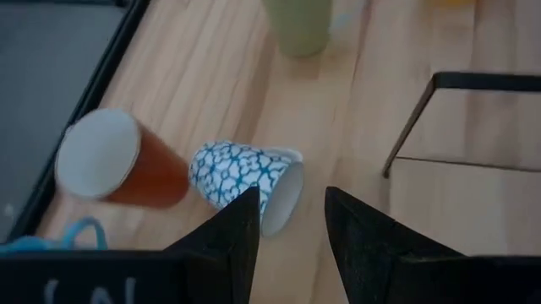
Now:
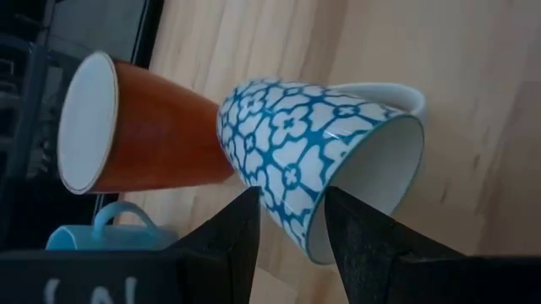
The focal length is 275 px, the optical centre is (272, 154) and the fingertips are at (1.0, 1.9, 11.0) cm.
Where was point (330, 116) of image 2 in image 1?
[269, 161]
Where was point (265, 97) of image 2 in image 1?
[230, 150]
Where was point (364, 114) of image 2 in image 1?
[283, 160]
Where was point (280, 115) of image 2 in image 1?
[243, 159]
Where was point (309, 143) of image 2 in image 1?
[262, 172]
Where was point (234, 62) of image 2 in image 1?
[182, 129]
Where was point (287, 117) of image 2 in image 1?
[248, 161]
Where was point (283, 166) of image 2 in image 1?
[250, 183]
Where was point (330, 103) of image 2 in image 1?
[267, 155]
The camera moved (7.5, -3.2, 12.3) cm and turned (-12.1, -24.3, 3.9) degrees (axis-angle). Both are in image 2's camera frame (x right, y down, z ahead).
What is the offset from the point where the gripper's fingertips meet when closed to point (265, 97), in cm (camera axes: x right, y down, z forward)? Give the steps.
Same point in image 1: (230, 150)
Lens distortion: small
With the camera's turn undone = (230, 150) rotated by (12.1, 24.3, -3.9) degrees = (347, 88)
Parallax in x = 347 − 265 = 82 px
Pixels from centre = 347 − 272 = 75 px
Depth = (focal length × move right − pixels from centre × move ahead) / parallax = (275 × 7.5 − 75 × 12.3) / 82 = (2062.5 − 922.5) / 82 = 1140 / 82 = 13.9 cm
Right of the camera = (x − centre x) × depth / focal length = (265 − 272) × 13.9 / 275 = -0.4 cm
Down from the camera = (y − centre y) × depth / focal length = (97 − 154) × 13.9 / 275 = -2.9 cm
From the fingertips = (right, down, depth) − fingertips = (-0.4, -2.9, 13.9) − (1.0, 1.9, 11.0) = (-1.4, -4.8, 2.9) cm
Between the fingers? no
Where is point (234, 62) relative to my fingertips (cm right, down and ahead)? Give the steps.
Same point in image 1: (182, 129)
Lens distortion: small
With the camera's turn undone = (182, 129) rotated by (12.1, 24.3, -3.9) degrees = (297, 72)
Parallax in x = 297 − 234 = 63 px
Pixels from centre = 297 − 272 = 25 px
Depth = (focal length × move right − pixels from centre × move ahead) / parallax = (275 × 7.5 − 25 × 12.3) / 63 = (2062.5 − 307.5) / 63 = 1755 / 63 = 27.9 cm
Right of the camera = (x − centre x) × depth / focal length = (234 − 272) × 27.9 / 275 = -3.9 cm
Down from the camera = (y − centre y) × depth / focal length = (62 − 154) × 27.9 / 275 = -9.3 cm
From the fingertips = (right, down, depth) − fingertips = (-3.9, -9.3, 27.9) − (1.0, 1.9, 11.0) = (-4.9, -11.2, 16.9) cm
Between the fingers? no
